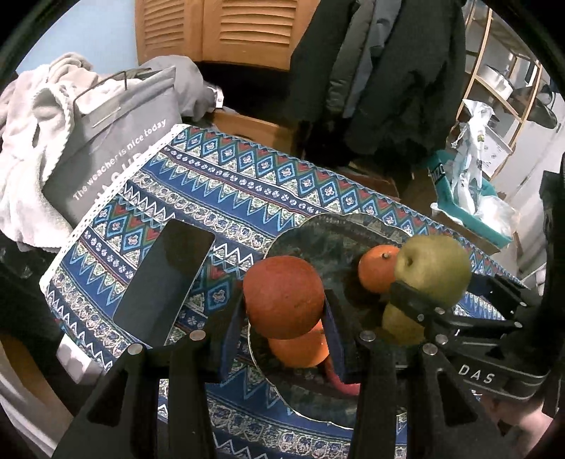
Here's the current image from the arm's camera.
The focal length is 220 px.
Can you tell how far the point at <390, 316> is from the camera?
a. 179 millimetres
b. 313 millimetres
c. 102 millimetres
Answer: a.
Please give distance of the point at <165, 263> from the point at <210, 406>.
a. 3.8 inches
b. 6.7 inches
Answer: b.
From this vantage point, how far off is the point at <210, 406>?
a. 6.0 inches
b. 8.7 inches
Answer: a.
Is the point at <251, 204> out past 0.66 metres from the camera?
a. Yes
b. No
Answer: b.
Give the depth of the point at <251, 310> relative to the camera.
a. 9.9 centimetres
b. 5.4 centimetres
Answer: a.
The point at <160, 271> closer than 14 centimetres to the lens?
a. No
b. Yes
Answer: a.
